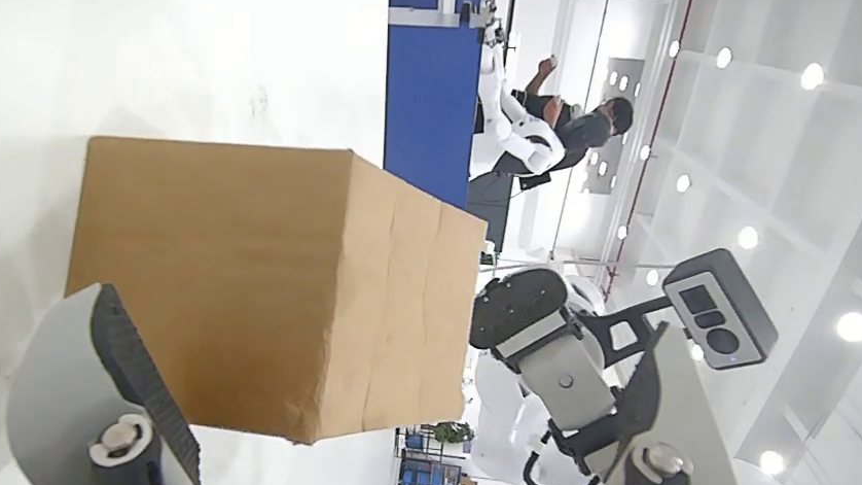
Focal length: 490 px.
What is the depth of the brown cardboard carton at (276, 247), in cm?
13.6
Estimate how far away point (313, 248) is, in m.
0.136
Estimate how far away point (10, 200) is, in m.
0.119
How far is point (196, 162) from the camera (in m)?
0.139
